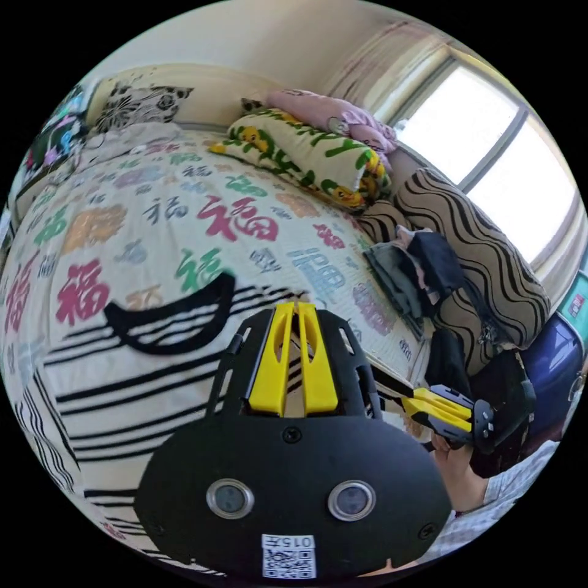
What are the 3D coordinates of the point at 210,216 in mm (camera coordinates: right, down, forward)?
(-202, -197, 346)

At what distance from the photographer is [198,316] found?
9.05 inches

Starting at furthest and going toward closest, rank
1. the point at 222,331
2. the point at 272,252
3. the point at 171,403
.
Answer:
the point at 272,252 → the point at 222,331 → the point at 171,403

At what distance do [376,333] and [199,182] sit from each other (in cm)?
66.8

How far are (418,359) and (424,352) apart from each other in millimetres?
46

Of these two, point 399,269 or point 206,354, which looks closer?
point 206,354

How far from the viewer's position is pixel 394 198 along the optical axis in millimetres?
695

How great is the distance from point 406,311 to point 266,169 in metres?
0.836

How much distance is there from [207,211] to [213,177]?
0.219 metres

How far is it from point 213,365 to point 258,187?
582mm

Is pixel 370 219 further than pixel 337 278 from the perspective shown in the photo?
Yes

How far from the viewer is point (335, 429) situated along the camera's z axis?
4.7cm

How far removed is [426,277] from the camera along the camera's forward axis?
451mm

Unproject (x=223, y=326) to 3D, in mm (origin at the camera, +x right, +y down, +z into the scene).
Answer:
(-108, 37, 239)

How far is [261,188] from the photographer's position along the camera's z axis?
53.0 centimetres

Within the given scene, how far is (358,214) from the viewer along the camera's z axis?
2.650 ft

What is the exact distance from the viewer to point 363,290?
47.1 centimetres

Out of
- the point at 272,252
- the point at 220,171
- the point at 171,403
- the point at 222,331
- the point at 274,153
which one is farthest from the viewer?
the point at 274,153

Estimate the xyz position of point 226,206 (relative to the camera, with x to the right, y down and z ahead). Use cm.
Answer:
(-18.4, -24.8, 39.0)

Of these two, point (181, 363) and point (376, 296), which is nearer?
point (181, 363)

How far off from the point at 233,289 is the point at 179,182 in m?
0.422

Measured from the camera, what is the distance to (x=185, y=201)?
0.337 m

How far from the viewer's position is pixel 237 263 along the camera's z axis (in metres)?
0.313
